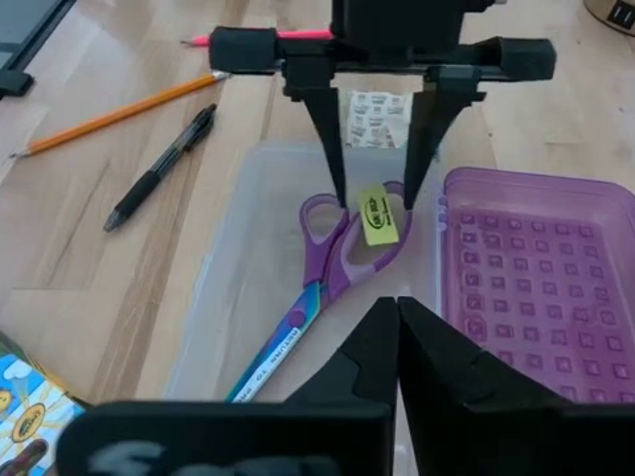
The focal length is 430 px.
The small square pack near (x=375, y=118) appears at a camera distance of 13.8 in.
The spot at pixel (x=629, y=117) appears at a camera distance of 14.3 in.
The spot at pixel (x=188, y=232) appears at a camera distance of 11.8 in.
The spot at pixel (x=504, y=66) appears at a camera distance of 8.4 in.
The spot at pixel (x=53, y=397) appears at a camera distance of 8.3 in.
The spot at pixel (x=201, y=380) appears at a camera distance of 9.4 in.
